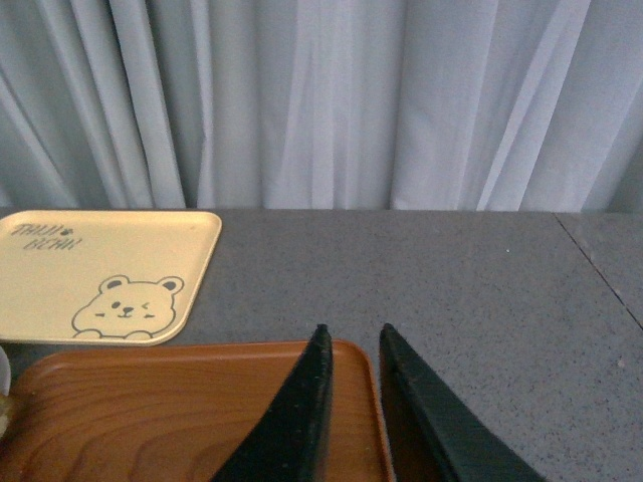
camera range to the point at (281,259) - 0.495 m.
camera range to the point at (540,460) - 0.299 m.
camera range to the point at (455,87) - 0.449 m.
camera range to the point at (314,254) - 0.502 m.
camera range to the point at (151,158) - 0.541 m.
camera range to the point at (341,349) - 0.374 m.
